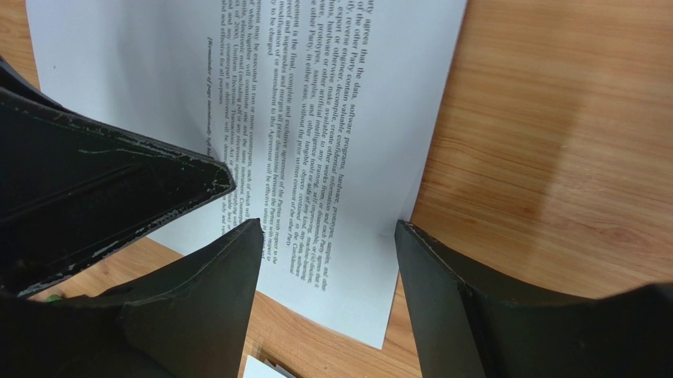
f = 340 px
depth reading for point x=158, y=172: 13cm.
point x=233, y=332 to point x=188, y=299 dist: 4cm.
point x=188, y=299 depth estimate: 7cm.
